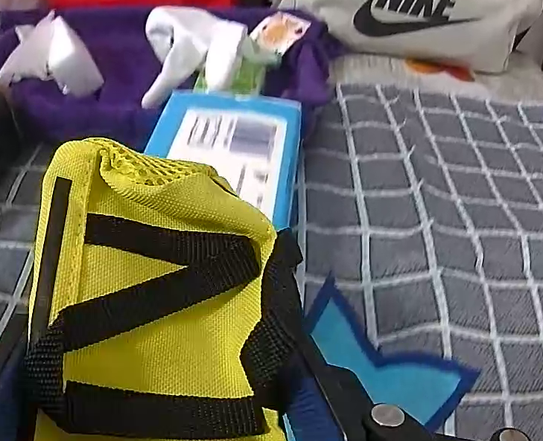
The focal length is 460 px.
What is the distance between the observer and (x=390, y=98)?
41.0cm

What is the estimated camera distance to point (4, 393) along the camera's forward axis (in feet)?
0.24

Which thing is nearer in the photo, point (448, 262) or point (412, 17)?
point (448, 262)

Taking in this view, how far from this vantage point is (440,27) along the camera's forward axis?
44.2 cm

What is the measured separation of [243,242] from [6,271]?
211 mm

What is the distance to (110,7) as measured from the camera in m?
0.46

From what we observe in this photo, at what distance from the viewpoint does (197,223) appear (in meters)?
0.12

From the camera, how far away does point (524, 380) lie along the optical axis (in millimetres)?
231

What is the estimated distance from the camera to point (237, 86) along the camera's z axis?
0.35m

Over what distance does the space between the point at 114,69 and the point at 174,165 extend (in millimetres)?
348

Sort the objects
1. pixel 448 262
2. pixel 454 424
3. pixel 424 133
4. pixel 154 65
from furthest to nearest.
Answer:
pixel 154 65, pixel 424 133, pixel 448 262, pixel 454 424

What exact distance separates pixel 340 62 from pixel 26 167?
0.33 meters

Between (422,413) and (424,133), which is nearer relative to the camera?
(422,413)

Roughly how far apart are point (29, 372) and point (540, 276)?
0.31 meters

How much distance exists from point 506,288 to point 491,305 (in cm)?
2.2

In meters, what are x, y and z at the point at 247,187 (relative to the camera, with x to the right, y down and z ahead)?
(-0.012, -0.017, 0.240)

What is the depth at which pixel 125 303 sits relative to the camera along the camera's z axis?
10.1 centimetres

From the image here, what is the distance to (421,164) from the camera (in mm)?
347

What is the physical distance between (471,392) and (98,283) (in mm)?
210

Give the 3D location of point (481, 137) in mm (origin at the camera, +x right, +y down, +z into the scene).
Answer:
(199, -73, 392)

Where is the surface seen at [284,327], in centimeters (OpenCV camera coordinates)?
(0.4, 2.5, 10.6)

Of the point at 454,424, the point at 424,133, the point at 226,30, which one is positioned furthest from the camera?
the point at 424,133
